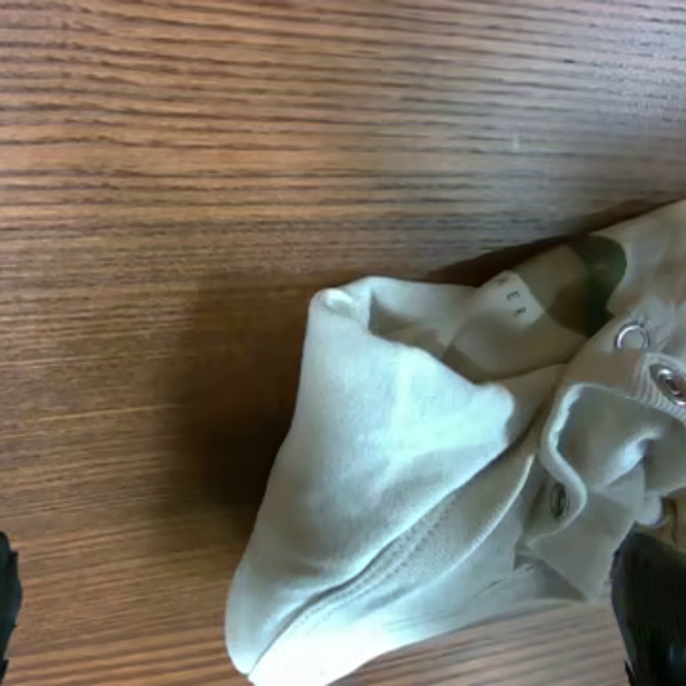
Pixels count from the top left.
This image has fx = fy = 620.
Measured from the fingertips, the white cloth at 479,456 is 5.9 cm away.
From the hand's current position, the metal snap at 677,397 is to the right.
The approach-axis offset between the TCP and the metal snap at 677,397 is 5.3 cm.
